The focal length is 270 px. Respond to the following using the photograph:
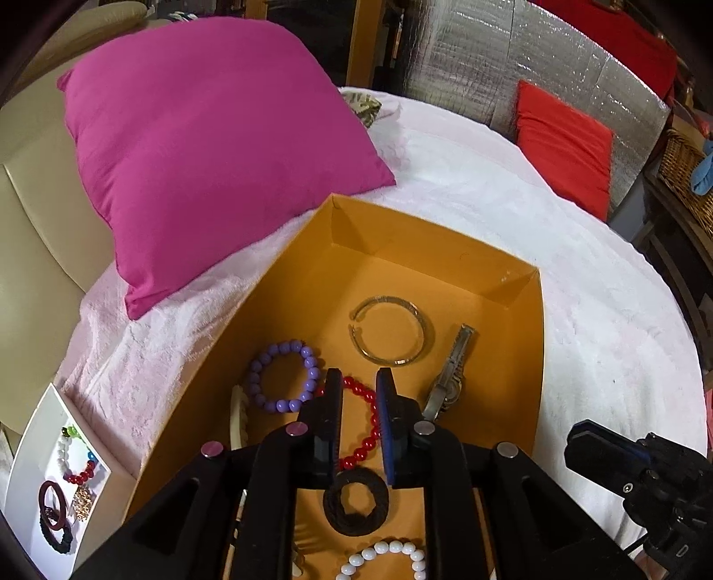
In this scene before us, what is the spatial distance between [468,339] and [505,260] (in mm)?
76

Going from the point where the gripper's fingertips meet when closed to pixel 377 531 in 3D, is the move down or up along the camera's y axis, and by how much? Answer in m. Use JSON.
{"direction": "down", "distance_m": 0.111}

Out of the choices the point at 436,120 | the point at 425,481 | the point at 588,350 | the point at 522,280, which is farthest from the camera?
the point at 436,120

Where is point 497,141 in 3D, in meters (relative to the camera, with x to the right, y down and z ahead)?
(0.304, -0.352, 0.451)

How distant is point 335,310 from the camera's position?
228 mm

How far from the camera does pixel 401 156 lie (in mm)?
442

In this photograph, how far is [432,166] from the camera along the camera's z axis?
441mm

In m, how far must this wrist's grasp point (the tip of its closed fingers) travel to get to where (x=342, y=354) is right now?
0.07

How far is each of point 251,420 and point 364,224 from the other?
0.19 metres

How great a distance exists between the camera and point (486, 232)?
1.050ft

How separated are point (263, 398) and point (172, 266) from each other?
0.469 ft

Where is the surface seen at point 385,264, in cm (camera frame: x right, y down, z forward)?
(2.9, -4.1, 26.3)

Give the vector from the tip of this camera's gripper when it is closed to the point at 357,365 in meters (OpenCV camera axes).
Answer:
(0.002, 0.009, 0.070)

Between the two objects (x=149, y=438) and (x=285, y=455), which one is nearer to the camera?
(x=285, y=455)

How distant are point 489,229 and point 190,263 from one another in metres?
0.35

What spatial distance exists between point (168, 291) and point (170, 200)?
0.09 meters

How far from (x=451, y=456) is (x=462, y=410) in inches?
5.48

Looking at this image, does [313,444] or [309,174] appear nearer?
[313,444]

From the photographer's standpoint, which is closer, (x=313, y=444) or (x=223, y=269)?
(x=313, y=444)

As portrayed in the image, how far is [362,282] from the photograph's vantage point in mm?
247

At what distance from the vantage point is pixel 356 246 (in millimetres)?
267

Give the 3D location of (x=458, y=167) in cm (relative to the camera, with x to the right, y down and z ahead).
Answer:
(18.9, -25.6, 43.3)

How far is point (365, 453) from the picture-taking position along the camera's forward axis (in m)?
0.16

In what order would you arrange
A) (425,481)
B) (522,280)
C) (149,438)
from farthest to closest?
(522,280) > (149,438) > (425,481)

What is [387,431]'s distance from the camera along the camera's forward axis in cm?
8.0

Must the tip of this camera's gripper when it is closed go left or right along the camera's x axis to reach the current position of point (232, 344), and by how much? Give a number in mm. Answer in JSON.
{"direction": "left", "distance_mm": 78}

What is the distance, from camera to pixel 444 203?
360 millimetres
